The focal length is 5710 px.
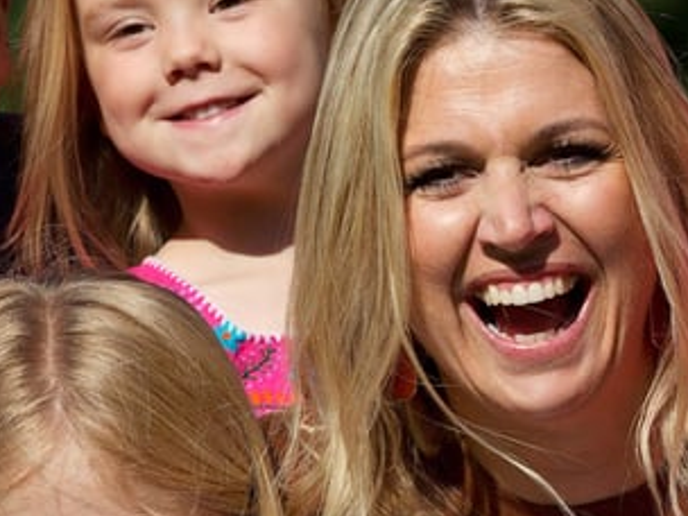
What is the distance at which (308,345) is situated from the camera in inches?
267

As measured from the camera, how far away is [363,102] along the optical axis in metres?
6.65

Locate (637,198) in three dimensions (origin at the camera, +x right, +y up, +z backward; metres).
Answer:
(0.34, 0.07, -6.62)

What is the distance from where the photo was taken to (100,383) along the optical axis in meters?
6.57

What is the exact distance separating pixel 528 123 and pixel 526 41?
0.38 ft

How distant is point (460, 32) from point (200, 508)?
2.09ft

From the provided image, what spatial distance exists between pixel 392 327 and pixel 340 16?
36.0 inches

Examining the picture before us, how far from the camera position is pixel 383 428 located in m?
6.83

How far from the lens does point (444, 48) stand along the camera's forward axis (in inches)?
262

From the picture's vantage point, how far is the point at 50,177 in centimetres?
793

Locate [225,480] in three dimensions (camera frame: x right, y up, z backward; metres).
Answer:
(-0.14, -0.26, -6.60)

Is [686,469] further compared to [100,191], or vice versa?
[100,191]

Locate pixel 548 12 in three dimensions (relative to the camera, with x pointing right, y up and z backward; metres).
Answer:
(0.24, 0.29, -6.65)

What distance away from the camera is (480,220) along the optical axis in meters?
6.53

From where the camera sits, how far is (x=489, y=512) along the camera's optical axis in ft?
22.8

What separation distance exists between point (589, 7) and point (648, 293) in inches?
13.7

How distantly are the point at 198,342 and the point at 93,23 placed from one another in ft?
3.90

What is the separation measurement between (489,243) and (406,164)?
170 millimetres

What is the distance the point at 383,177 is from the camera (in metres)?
6.58

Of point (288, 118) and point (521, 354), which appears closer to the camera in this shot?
point (521, 354)

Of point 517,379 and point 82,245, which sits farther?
point 82,245
